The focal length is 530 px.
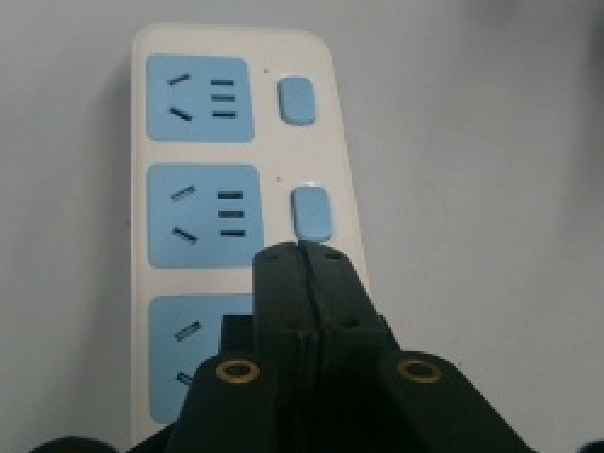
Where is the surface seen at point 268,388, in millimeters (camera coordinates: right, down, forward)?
(-5, 21, 67)

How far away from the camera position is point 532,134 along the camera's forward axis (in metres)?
0.238

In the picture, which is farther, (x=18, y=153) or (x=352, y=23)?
(x=352, y=23)

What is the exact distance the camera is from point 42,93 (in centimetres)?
19.0

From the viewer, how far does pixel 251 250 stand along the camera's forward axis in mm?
153

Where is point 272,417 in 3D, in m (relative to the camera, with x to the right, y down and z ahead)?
(-0.004, 0.023, 0.062)

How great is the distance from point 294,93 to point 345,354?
4.64 inches

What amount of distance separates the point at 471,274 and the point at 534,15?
0.144 meters

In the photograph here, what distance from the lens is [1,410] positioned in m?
0.146

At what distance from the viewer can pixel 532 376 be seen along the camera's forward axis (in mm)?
192

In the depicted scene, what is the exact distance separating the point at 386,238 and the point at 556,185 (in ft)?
0.268

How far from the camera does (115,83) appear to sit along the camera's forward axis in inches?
7.85

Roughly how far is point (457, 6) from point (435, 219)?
0.374 feet

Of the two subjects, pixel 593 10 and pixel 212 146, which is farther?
pixel 593 10

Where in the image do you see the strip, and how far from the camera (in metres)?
(219, 144), 0.164 metres

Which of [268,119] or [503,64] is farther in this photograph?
[503,64]

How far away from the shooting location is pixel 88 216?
0.577 feet

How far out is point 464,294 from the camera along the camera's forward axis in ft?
0.652
